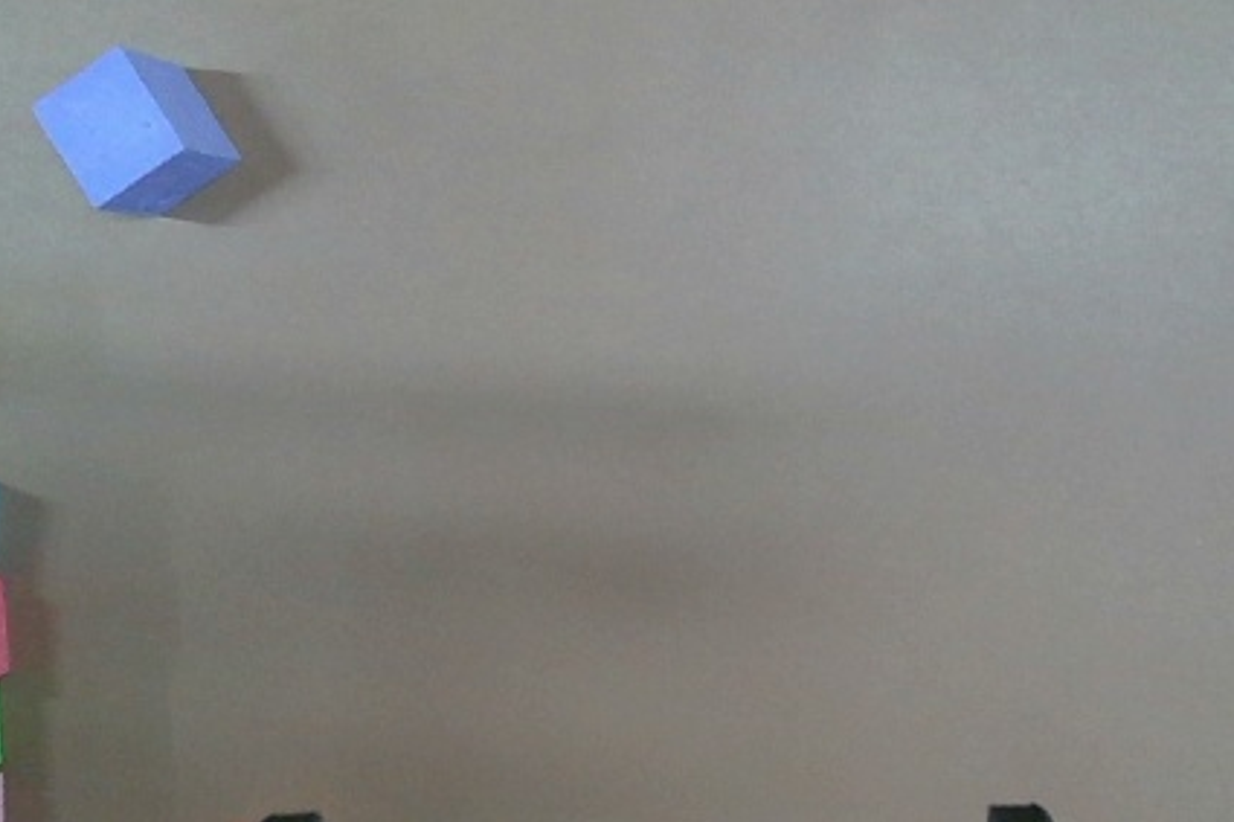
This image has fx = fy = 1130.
Q1. need width of the purple block at [137, 126]
(Unit: centimetres)
A1. about 8.1 cm

Q2. Tell me the distance from the camera to the purple block at [137, 126]. (Unit: centimetres)
A2. about 57.0 cm

